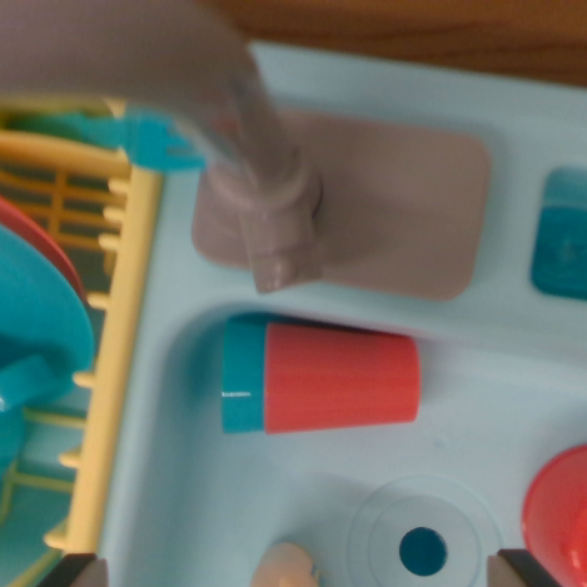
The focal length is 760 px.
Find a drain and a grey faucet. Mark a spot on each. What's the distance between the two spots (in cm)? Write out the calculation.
Drain: pixel (422, 548), depth ≈ 29.5 cm
Grey faucet: pixel (263, 188), depth ≈ 17.7 cm
Gap in the image plane ≈ 13.2 cm
Depth gap = 29.5 - 17.7 = 11.8 cm
Total distance = √(gap in the image plane² + depth gap²) = √(13.2² + 11.8²) = 17.7 cm
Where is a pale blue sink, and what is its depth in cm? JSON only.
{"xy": [182, 501], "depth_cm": 28.8}
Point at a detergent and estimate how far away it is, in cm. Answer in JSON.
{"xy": [319, 376], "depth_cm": 26.3}
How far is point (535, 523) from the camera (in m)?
0.277
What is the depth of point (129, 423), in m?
0.237
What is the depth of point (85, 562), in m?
0.139
